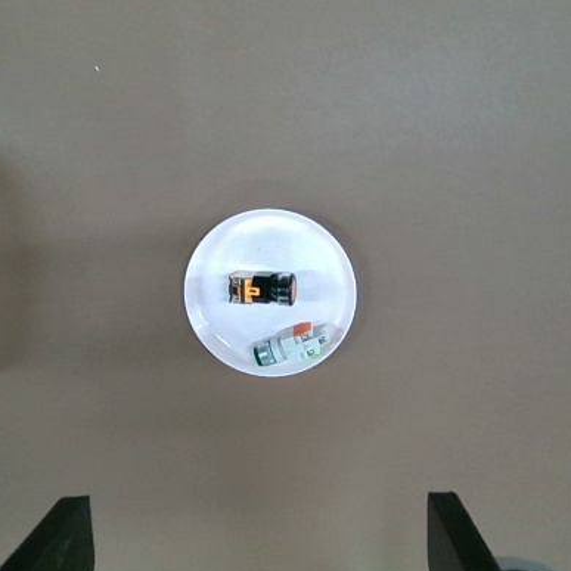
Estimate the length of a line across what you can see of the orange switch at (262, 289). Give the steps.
True size ≈ 7.0 cm
Edge pixels: (229, 289), (295, 289)
Size in pixels = 295 - 229 = 66 px
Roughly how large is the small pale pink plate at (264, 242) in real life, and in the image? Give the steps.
True size ≈ 18.7 cm
Edge pixels: (183, 293), (357, 293)
Size in pixels = 357 - 183 = 174 px
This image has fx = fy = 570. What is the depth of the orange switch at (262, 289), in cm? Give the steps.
Depth = focal length * true size / size in pixels = 570 * 7.0 / 66 = 60.5 cm
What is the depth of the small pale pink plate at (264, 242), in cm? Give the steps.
Depth = focal length * true size / size in pixels = 570 * 18.7 / 174 = 61.3 cm
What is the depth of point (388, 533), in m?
0.698
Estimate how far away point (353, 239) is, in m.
0.611
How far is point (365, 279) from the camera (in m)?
0.621
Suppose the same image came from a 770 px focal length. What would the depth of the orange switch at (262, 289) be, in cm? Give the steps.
Depth = focal length * true size / size in pixels = 770 * 7.0 / 66 = 81.7 cm
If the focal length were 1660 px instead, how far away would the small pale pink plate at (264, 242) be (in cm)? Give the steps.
Depth = focal length * true size / size in pixels = 1660 * 18.7 / 174 = 178.4 cm
